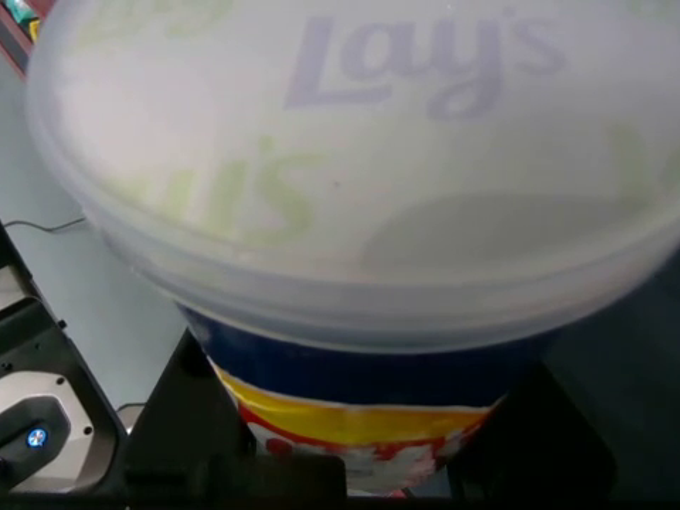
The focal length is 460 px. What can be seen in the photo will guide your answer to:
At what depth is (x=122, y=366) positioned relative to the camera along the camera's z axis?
3.944 ft

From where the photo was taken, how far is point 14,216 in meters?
1.41

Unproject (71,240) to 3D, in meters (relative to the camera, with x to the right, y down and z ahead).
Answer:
(-0.837, -0.045, 1.382)

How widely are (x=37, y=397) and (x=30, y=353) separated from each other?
52mm

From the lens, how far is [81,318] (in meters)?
1.27

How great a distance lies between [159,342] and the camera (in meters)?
1.23

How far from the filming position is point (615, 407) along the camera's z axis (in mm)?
244

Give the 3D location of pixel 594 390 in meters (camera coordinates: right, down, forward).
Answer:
(0.129, 0.069, 0.248)

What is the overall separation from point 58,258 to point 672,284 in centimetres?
150.2

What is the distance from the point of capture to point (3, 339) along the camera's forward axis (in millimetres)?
444

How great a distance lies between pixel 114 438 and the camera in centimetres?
41.0

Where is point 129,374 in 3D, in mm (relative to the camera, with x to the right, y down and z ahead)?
(-560, 319, 1191)

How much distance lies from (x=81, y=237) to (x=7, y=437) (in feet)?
3.71

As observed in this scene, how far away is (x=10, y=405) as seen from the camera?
412 millimetres

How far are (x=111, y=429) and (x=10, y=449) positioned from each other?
0.09 meters

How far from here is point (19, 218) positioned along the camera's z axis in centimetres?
139.8

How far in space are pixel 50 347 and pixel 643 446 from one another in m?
0.49
